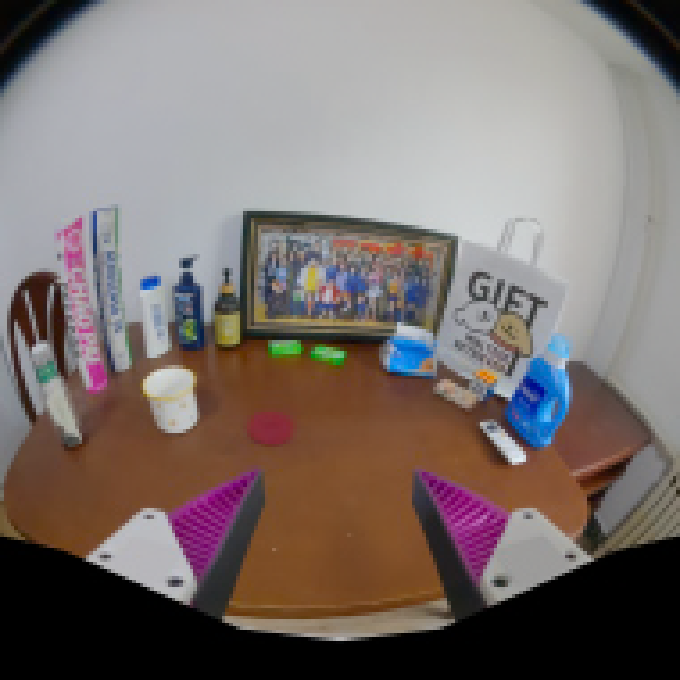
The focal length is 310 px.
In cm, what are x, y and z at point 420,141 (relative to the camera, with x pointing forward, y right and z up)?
(74.8, 23.0, 57.8)

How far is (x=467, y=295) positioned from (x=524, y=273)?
0.548 ft

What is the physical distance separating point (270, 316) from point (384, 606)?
0.732 metres

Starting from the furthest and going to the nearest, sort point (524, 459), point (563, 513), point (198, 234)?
point (198, 234) → point (524, 459) → point (563, 513)

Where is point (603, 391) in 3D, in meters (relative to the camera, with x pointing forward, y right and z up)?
(0.984, 1.159, -0.208)

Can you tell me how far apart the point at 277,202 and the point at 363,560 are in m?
0.823

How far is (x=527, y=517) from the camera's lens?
82 millimetres

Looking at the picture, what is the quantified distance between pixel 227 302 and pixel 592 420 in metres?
1.228

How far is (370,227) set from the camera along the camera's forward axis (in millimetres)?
794

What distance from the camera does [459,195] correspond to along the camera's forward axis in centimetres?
83.8

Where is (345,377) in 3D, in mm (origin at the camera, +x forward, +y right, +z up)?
(733, 13, -88)

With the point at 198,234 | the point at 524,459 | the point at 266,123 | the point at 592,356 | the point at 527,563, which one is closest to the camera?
the point at 527,563

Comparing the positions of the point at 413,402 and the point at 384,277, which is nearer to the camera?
the point at 413,402

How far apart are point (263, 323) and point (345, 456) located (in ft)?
1.537

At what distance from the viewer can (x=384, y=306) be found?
0.886m

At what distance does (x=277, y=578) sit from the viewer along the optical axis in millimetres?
303

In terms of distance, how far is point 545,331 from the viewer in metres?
0.612

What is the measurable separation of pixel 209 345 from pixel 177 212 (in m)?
0.389

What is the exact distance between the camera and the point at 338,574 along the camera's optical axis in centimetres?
32.0

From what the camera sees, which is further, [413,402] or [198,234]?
[198,234]

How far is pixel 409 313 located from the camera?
2.979 ft

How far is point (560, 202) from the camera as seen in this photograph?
87.6 centimetres
